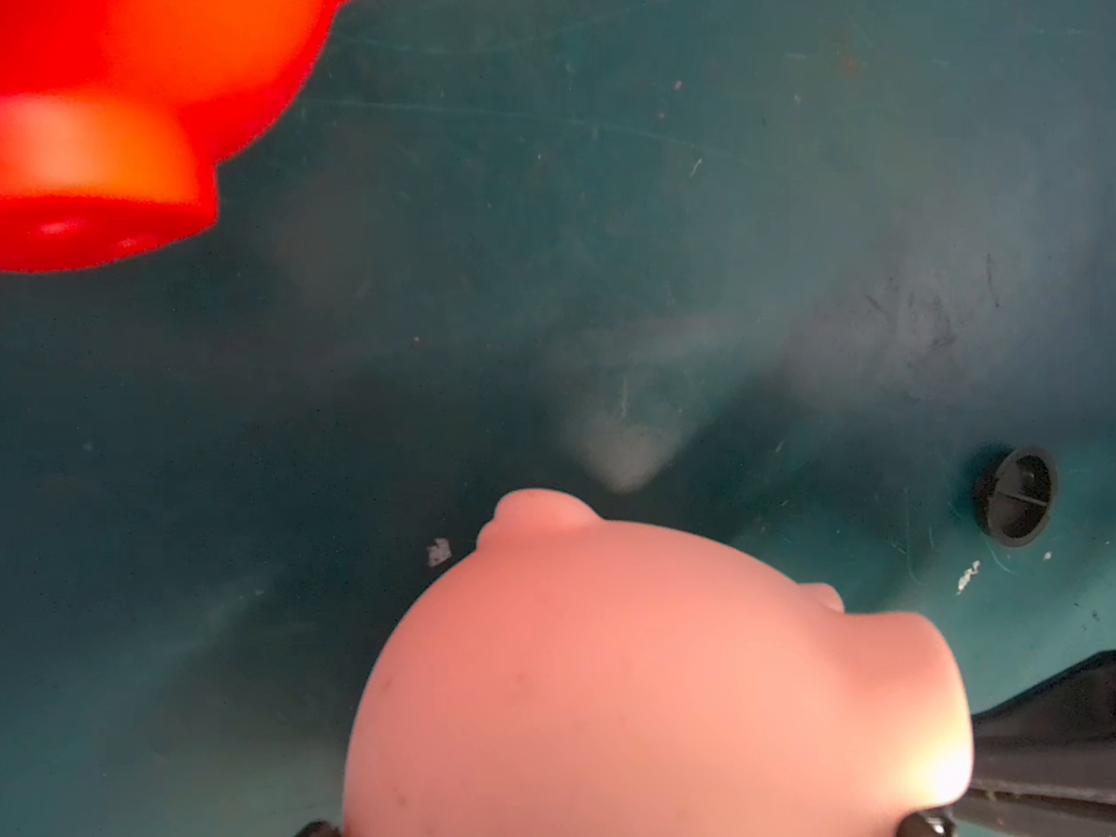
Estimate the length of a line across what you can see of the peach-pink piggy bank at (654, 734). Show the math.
True span ≈ 9.8 cm
Edges: (353, 734), (970, 734)
Apparent span = 970 − 353 = 617 px
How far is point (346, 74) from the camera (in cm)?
12.2
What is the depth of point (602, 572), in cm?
9.5
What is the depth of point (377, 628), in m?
0.14
